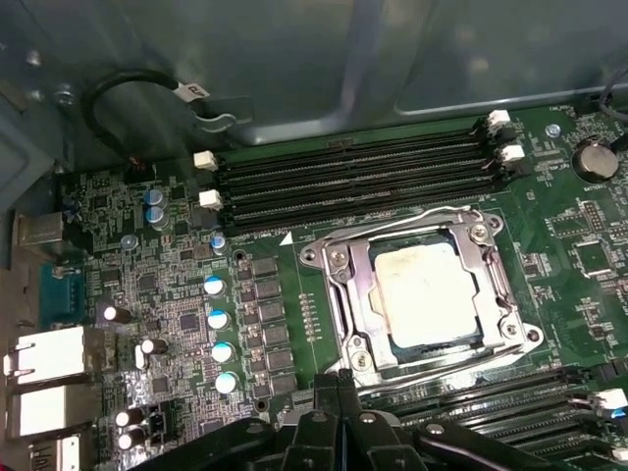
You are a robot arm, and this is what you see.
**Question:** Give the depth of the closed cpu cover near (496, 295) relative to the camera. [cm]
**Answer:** about 17.8 cm

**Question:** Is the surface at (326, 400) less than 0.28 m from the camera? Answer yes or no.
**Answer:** yes

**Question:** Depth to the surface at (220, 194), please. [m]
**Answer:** about 0.176 m

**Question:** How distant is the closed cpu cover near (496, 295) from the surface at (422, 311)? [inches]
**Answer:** about 1.5 in

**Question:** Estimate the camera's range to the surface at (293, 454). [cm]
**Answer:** about 8.8 cm

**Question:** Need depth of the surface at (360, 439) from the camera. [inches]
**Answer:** about 3.9 in

